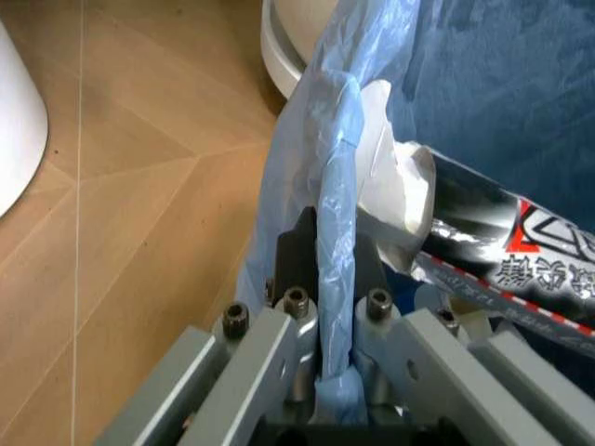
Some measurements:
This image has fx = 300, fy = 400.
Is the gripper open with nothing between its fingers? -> No, it has something pinched between its fingers.
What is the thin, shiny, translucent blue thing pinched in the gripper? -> It looks like part of a plastic bag.
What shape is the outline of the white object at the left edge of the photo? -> Its visible edge is rounded.
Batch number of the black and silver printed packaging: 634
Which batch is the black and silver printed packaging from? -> It's from batch 634.
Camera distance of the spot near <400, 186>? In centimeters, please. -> roughly 10.9 cm
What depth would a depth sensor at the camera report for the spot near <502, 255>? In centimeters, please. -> roughly 10.6 cm
